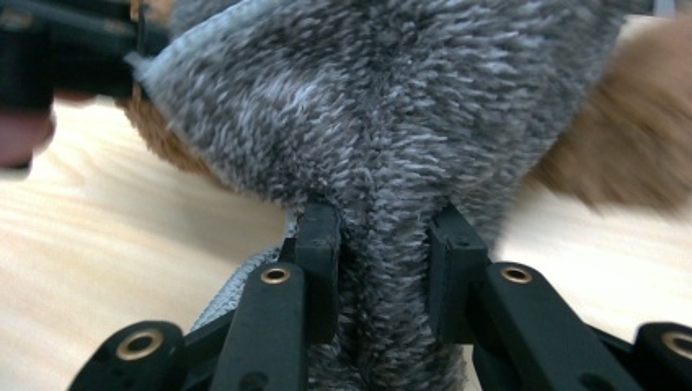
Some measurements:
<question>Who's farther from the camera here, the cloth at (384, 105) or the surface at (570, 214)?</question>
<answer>the surface at (570, 214)</answer>
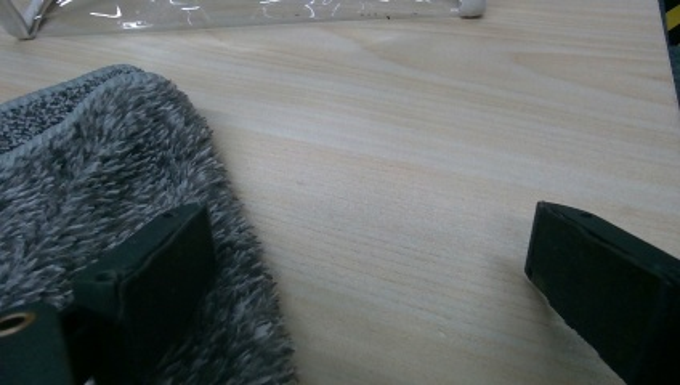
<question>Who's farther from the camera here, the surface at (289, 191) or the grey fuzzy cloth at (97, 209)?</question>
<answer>the surface at (289, 191)</answer>
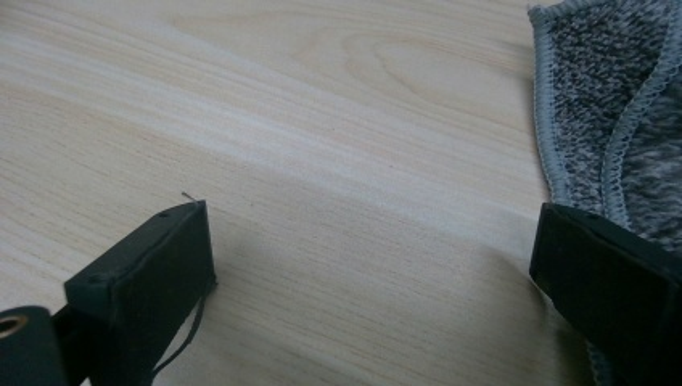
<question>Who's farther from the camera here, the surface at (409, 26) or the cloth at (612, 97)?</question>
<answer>the surface at (409, 26)</answer>
